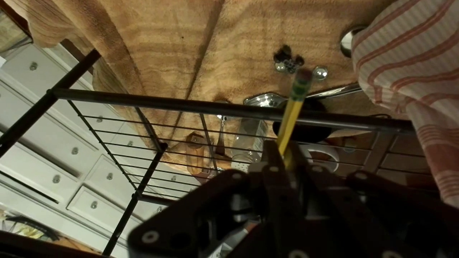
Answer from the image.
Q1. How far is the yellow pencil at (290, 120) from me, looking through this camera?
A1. roughly 5.5 inches

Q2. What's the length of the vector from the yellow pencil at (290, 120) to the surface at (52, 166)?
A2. roughly 61.3 inches

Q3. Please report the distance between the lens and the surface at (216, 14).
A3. roughly 13.8 inches

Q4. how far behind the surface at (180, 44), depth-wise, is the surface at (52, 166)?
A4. roughly 37.6 inches

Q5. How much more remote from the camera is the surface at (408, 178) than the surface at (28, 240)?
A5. roughly 11.6 inches

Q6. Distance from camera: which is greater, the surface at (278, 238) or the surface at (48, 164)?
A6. the surface at (48, 164)

